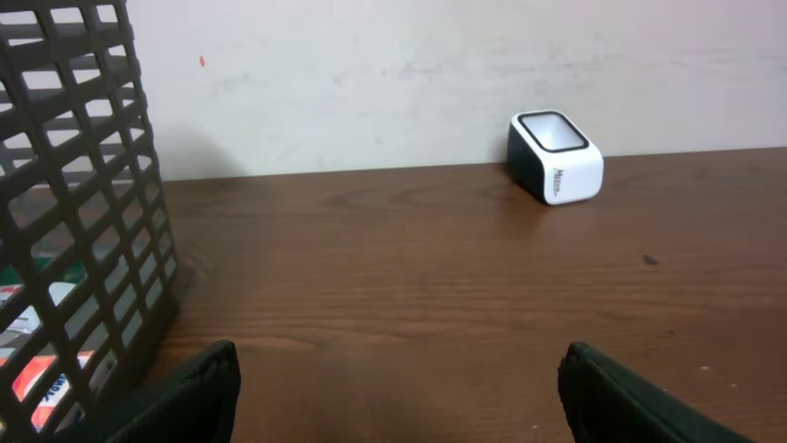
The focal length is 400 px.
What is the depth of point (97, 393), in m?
0.237
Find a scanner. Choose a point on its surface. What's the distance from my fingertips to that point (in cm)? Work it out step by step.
Where the fingertips would meet: pixel (392, 363), depth: about 9.5 cm
Scanner: pixel (556, 156), depth: about 47.5 cm
Ahead = object depth - fingertip depth = 47.5 - 9.5 = 38.0 cm
Right of the fingertips: about 19.1 cm
Down from the fingertips: about -11.2 cm
Total distance = sqrt(ahead^2 + right^2 + down^2) = sqrt(38.0^2 + 19.1^2 + (-11.2)^2) = 44.0 cm
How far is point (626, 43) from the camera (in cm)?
55.0
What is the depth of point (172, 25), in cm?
50.1
